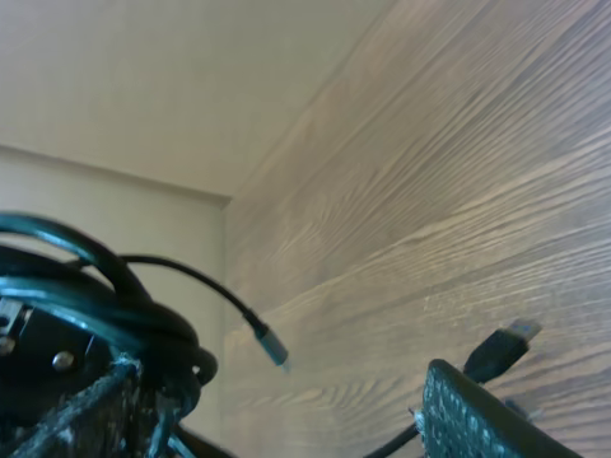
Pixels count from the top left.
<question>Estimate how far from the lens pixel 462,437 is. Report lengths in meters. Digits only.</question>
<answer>0.076</answer>
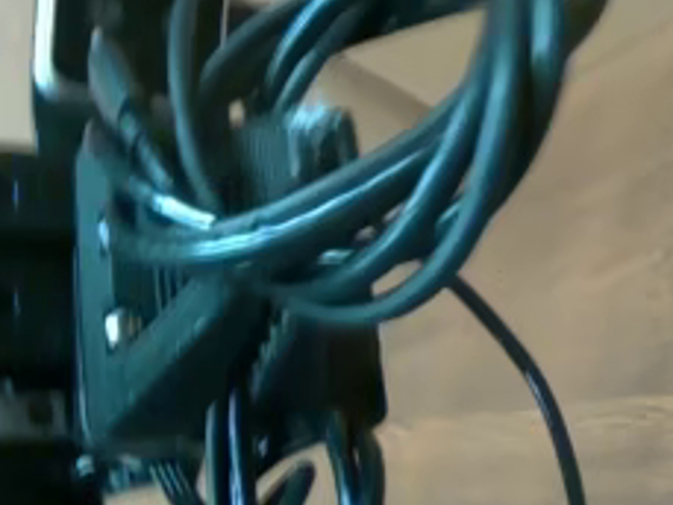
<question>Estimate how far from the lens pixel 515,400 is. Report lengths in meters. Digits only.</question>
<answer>0.810</answer>
